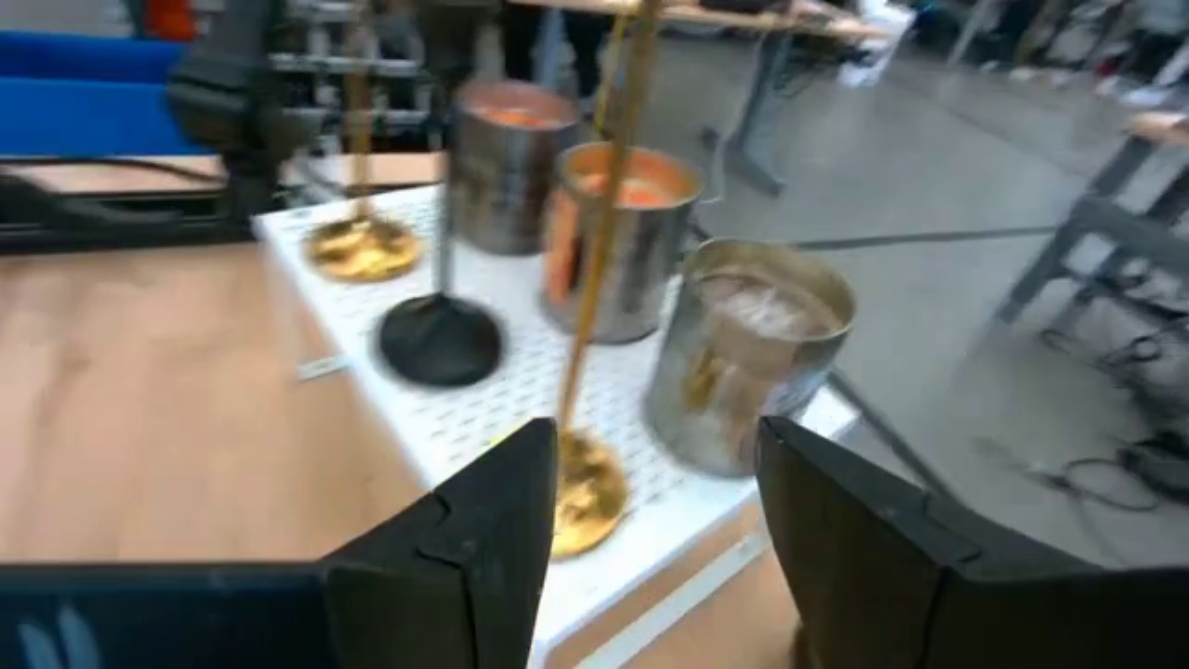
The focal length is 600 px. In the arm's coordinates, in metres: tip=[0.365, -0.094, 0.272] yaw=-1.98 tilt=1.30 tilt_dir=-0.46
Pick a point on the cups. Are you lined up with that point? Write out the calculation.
Cups: at (747, 363)
Where the gripper would land, going straight down: below the picture
Gap right in the picture ≈ 0.061 m
Gap up in the picture ≈ 0.110 m
Picture right, in the arm's axes = (cos(yaw), sin(yaw)) = (cos(-1.98), sin(-1.98)) = (-0.398, -0.917)
Picture up, in the arm's axes = (-sin(yaw), cos(yaw)) = (0.917, -0.398)
Move = gap right × picture right + gap up × picture up = 0.061 × (-0.398, -0.917) + 0.110 × (0.917, -0.398) = (0.077, -0.100) m
Target = tip + move = (0.365, -0.094) + (0.077, -0.100) = (0.442, -0.194) m
Distance to move = √(0.077² + (-0.100)²) = 0.126 m
Lined up (within 0.02 m)? 0.126 ≥ 0.02, so no
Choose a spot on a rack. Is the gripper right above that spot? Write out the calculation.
Rack: at (467, 437)
Where the gripper would land, going straight down: below the picture
Gap right in the picture ≈ -0.050 m
Gap up in the picture ≈ 0.116 m
Picture right, in the arm's axes = (cos(yaw), sin(yaw)) = (cos(-1.98), sin(-1.98)) = (-0.398, -0.917)
Picture up, in the arm's axes = (-sin(yaw), cos(yaw)) = (0.917, -0.398)
Move = gap right × picture right + gap up × picture up = -0.050 × (-0.398, -0.917) + 0.116 × (0.917, -0.398) = (0.126, 0.000) m
Target = tip + move = (0.365, -0.094) + (0.126, 0.000) = (0.491, -0.094) m
Distance to move = √(0.126² + 0.000²) = 0.126 m
Lined up (within 0.02 m)? 0.126 ≥ 0.02, so no
